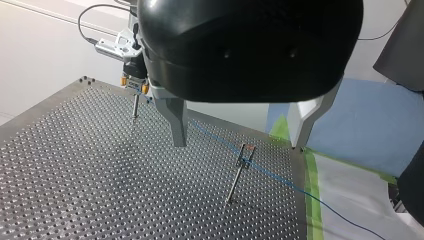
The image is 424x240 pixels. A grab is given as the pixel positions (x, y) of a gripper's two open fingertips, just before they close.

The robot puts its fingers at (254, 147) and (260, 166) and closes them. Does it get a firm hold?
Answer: No

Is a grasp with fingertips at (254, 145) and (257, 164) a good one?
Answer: No

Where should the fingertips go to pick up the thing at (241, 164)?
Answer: [[235, 150], [256, 159]]

